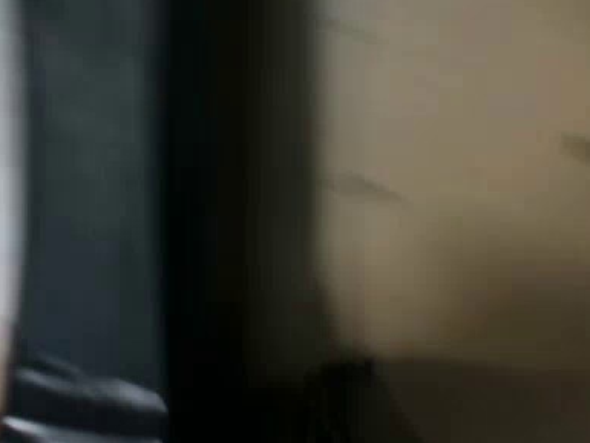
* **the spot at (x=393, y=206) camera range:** 10.8 centimeters
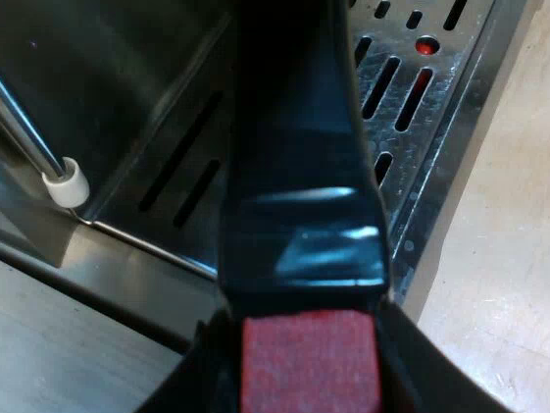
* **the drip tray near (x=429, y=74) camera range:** 27.1 centimeters
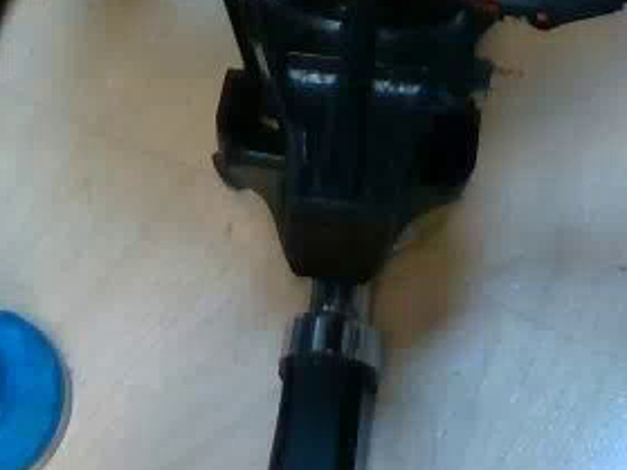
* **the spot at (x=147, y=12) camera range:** 41.8 centimeters
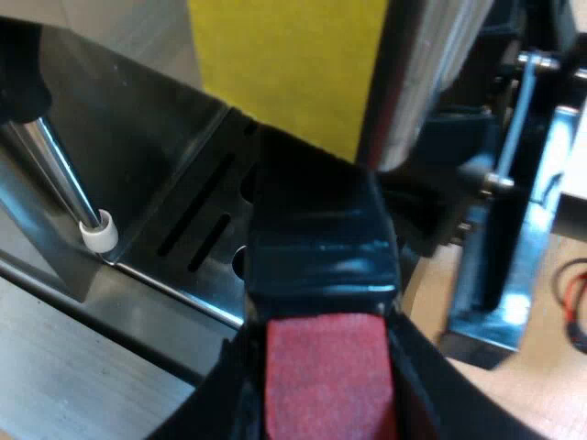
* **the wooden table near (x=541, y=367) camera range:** 30.0 centimeters
